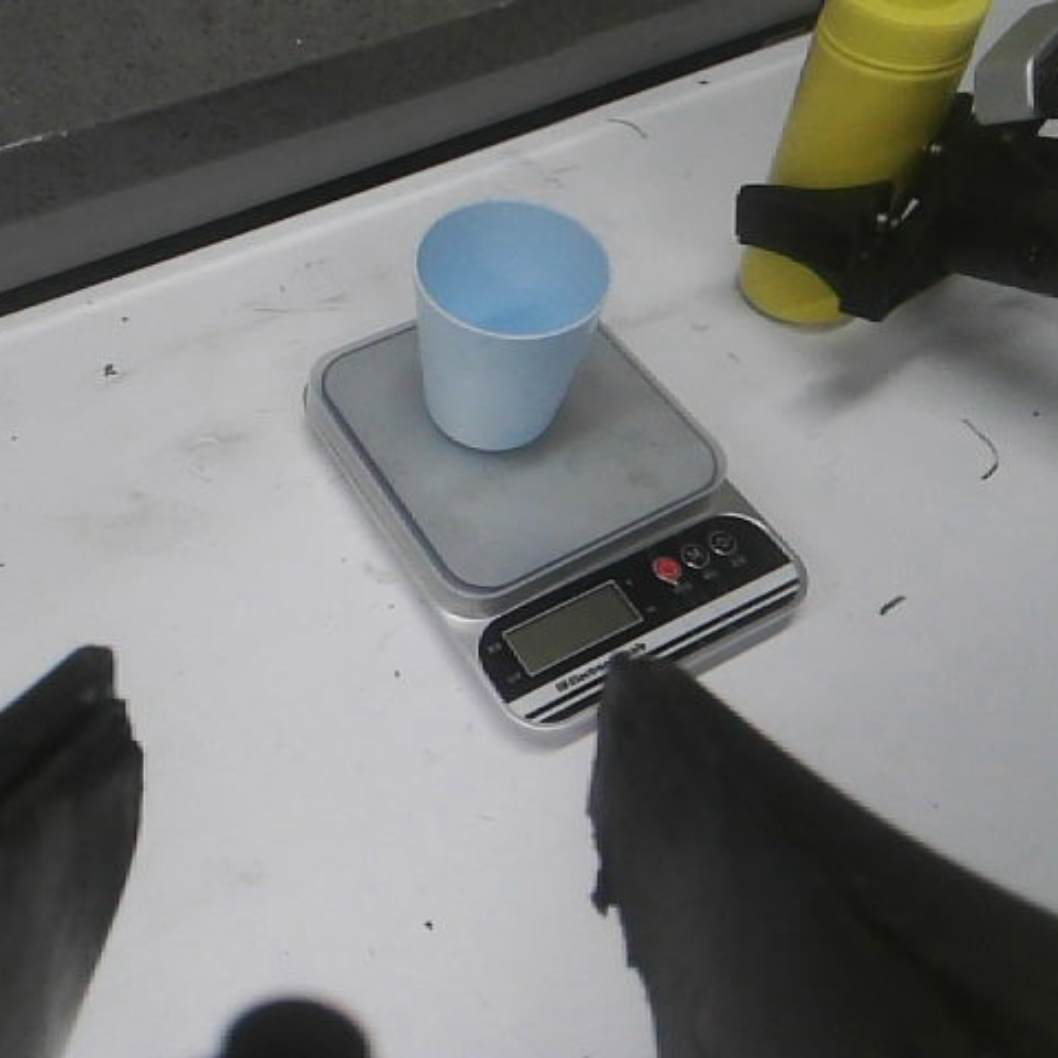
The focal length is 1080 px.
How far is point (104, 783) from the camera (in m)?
0.105
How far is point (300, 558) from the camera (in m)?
0.469
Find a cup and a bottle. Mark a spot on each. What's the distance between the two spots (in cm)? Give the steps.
Cup: at (512, 274), depth ~ 43.9 cm
Bottle: at (884, 65), depth ~ 44.5 cm
Gap across the image ~ 17.5 cm
Depth gap = 44.5 - 43.9 = 0.6 cm
Distance = sqrt(gap across the image**2 + depth gap**2) = sqrt(17.5**2 + 0.6**2) = 17.5 cm
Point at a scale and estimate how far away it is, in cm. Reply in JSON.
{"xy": [565, 552], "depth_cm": 43.2}
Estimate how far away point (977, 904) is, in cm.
7.2
